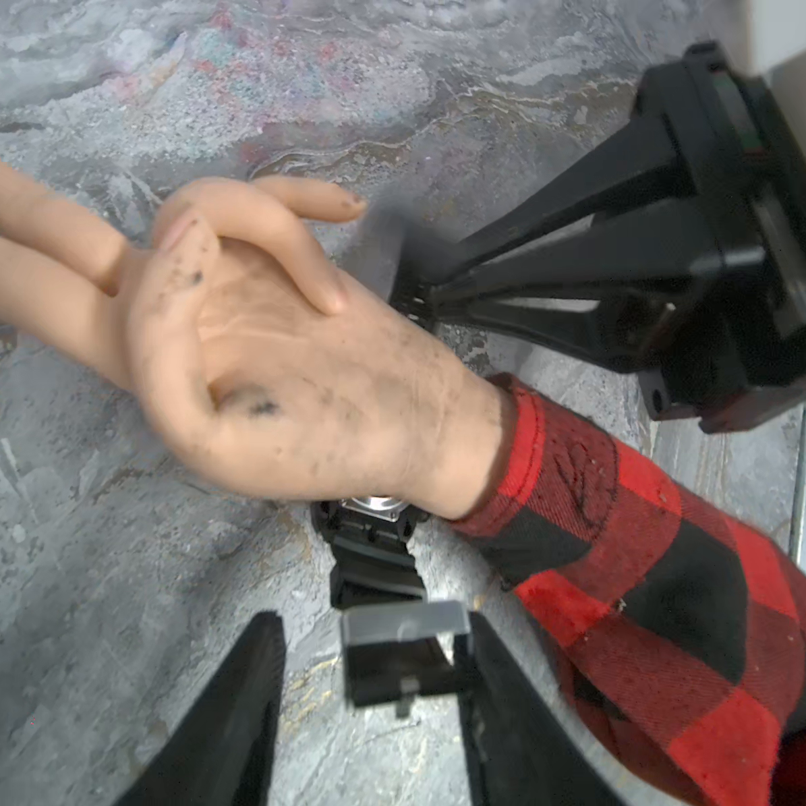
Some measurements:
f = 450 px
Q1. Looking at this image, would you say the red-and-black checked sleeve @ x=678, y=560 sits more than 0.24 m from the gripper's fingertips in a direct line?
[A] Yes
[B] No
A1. B

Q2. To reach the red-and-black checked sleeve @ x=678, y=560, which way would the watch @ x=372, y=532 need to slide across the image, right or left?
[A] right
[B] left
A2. A

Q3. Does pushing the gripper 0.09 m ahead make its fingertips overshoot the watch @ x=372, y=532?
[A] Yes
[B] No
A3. A

